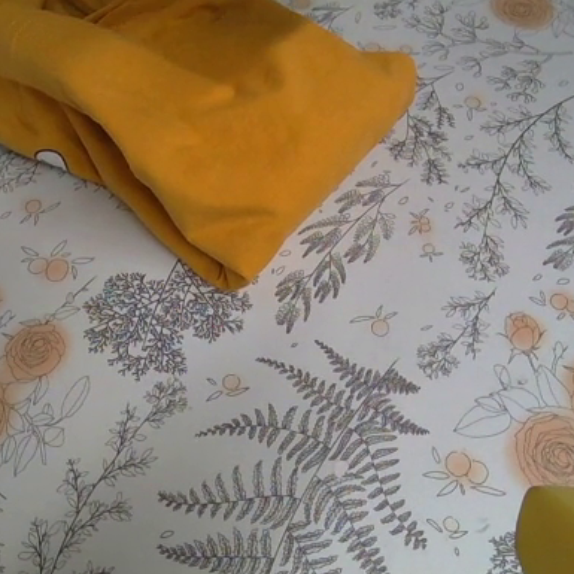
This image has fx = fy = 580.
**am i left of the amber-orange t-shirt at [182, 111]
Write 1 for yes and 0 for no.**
0

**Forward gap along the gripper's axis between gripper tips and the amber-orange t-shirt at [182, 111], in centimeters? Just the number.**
20.6

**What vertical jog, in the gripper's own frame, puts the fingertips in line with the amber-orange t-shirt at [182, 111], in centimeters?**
3.6 up

